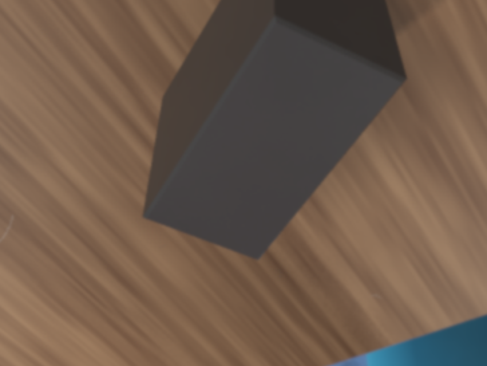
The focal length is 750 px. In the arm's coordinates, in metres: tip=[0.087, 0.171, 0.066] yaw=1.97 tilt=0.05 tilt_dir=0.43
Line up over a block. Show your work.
Block: pixel (272, 93)
Where the gripper would land: (246, 151)
Gap right in the image: about 0.006 m
Gap up in the image: about 0.017 m
Image right, in the arm's axes = (cos(yaw), sin(yaw)) = (cos(1.97), sin(1.97)) = (-0.389, 0.921)
Image up, in the arm's axes = (-sin(yaw), cos(yaw)) = (-0.921, -0.389)
Move = gap right * image right + gap up * image up = 0.006 * (-0.389, 0.921) + 0.017 * (-0.921, -0.389) = (-0.018, -0.001) m
New position = tip + move = (0.087, 0.171) + (-0.018, -0.001) = (0.069, 0.170) m
Distance to move = sqrt((-0.018)^2 + (-0.001)^2) = 0.018 m
Already lined up (within 0.02 m)? 0.018 < 0.02, so yes
